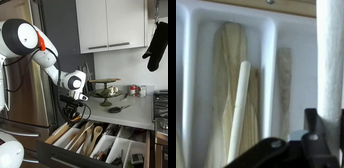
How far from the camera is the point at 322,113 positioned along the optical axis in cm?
14.9

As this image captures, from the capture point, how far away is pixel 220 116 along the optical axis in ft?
1.00

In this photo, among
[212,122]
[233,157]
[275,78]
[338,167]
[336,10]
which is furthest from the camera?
[275,78]

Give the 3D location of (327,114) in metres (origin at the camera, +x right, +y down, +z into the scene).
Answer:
(0.039, 0.017, 0.147)

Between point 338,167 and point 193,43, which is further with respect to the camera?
point 193,43

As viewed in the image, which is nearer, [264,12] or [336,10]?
[336,10]

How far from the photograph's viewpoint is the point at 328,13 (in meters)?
0.13

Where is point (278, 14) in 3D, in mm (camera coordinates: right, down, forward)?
(22, -79, 300)

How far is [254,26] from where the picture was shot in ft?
1.05

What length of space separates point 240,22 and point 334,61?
19.8 centimetres

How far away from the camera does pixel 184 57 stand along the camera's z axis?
0.29 m

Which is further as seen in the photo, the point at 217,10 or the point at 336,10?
the point at 217,10

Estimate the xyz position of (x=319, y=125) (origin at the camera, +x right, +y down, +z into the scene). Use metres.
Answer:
(0.033, 0.023, 0.141)

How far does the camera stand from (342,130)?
0.480 ft

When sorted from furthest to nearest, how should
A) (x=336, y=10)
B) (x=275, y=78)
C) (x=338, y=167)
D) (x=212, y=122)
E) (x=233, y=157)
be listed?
1. (x=275, y=78)
2. (x=212, y=122)
3. (x=233, y=157)
4. (x=336, y=10)
5. (x=338, y=167)

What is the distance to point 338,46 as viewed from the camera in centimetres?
13.6

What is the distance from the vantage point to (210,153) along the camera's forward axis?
29.9cm

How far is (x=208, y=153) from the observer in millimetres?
300

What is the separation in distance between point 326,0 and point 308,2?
14.5 cm

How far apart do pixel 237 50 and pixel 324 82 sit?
187 millimetres

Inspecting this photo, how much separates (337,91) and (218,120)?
0.19 metres

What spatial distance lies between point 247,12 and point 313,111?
17.3 cm

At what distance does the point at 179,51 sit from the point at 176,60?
1.2 centimetres
